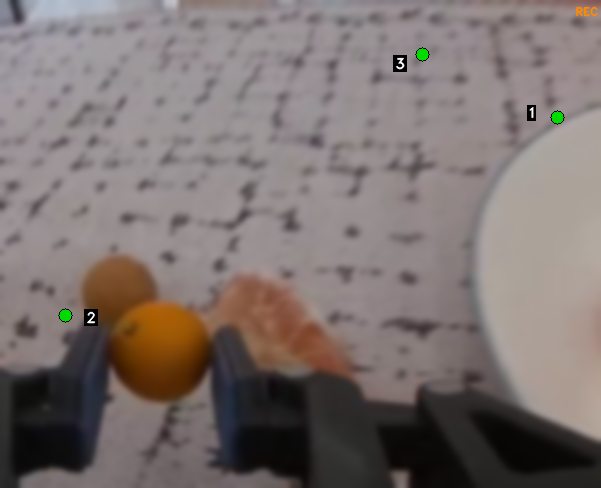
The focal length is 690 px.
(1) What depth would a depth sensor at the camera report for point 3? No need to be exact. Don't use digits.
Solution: Thirty-six centimetres
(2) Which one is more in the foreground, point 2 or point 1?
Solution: Point 2
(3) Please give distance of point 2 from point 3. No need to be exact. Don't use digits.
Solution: Twenty-three centimetres
